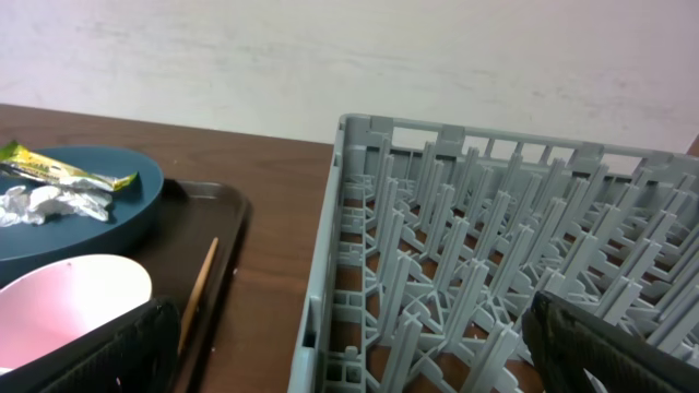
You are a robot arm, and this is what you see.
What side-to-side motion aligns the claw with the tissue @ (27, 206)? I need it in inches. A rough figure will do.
Left: 12 inches.
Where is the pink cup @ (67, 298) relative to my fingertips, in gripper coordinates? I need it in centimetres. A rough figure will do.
Left: 17 centimetres; down: 7 centimetres; forward: 9 centimetres.
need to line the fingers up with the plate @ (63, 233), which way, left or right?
Left.
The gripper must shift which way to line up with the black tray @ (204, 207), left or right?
Left.
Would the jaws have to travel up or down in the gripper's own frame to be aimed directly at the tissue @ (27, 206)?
Down.
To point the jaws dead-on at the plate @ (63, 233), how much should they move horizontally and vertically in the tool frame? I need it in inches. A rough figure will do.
Left: 11 inches; down: 4 inches.
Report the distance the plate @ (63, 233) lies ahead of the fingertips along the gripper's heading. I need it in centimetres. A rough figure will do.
23 centimetres.
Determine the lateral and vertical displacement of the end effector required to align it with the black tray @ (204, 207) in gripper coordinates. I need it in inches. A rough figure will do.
Left: 7 inches; down: 5 inches.
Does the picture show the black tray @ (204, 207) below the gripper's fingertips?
No.
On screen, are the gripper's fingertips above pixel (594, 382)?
Yes.
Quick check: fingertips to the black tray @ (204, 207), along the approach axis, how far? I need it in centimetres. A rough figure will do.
30 centimetres.
